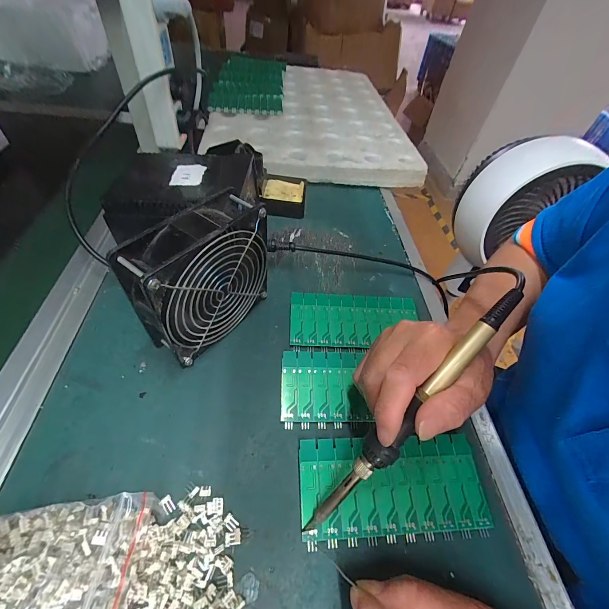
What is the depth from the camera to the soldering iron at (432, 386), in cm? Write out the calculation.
Edges: (515, 307), (307, 522)
Physical size across the line of sight: about 19.5 cm
Size in pixels = sqrt((515 - 307)^2 + (522 - 307)^2) = 299 px
Focal length: about 300 px
Depth = focal length * physical size / size in pixels = 300 * 19.5 / 299 = 19.6 cm
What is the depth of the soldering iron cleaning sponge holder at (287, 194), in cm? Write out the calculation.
Edges: (284, 176), (284, 217)
Physical size across the line of sight: about 6.1 cm
Size in pixels = 217 - 176 = 41 px
Depth = focal length * physical size / size in pixels = 300 * 6.1 / 41 = 44.6 cm
